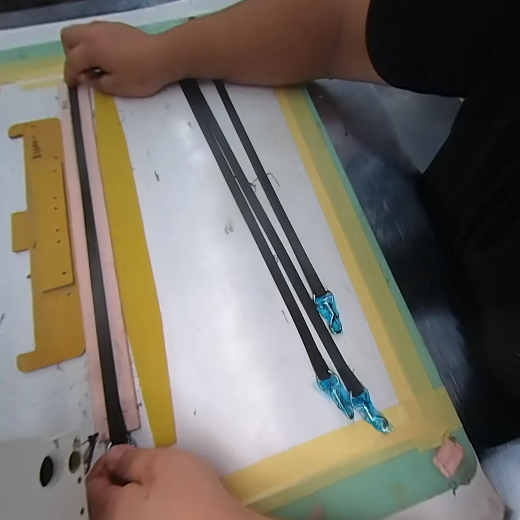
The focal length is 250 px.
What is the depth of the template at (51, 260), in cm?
29.6
